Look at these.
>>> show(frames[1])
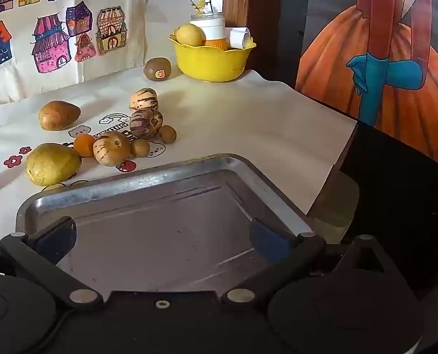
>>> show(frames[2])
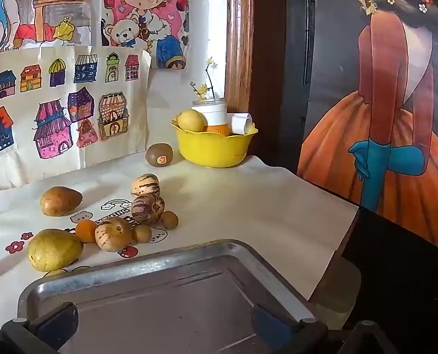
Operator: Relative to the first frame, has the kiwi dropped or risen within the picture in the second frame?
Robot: dropped
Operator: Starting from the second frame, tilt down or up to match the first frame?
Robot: down
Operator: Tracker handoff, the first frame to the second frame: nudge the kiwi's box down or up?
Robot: down
